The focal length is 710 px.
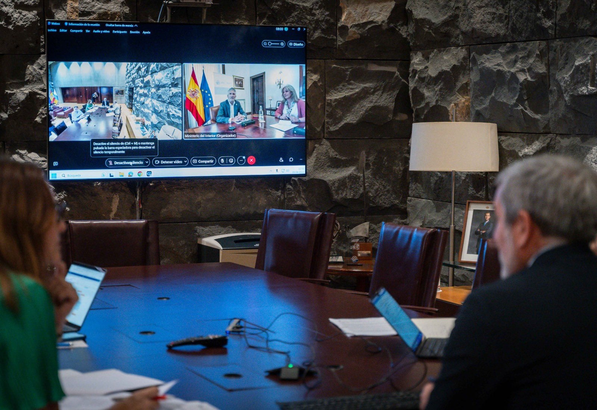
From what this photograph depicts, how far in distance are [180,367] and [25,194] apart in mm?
718

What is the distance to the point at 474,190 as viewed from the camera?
4668mm

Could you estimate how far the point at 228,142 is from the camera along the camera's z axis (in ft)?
16.1

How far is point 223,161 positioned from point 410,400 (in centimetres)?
352

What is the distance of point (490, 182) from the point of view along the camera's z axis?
4535mm

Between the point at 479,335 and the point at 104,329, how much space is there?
1396mm

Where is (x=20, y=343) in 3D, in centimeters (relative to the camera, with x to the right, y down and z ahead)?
(-49, 24, 125)

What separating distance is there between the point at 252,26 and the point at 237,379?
11.6 ft

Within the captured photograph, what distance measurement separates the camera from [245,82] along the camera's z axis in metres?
4.89

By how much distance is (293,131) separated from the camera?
5016 mm

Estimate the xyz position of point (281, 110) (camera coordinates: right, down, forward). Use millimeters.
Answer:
(-122, -663, 4980)

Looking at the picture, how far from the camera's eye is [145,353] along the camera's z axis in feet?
6.58

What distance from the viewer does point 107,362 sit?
1919mm

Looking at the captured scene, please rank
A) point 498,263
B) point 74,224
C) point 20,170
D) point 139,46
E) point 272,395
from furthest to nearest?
1. point 139,46
2. point 74,224
3. point 498,263
4. point 272,395
5. point 20,170

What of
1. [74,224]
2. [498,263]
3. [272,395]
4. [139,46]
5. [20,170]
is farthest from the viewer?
[139,46]

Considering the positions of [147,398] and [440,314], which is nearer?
[147,398]

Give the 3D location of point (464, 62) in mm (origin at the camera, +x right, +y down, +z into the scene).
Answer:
(1113, -953, 4738)

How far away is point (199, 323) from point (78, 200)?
8.79ft

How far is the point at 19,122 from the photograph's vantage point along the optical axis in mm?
4602

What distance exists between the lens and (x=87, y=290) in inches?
87.7

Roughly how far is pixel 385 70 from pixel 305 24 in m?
0.70

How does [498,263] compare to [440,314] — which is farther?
[440,314]

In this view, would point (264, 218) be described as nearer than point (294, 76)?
Yes
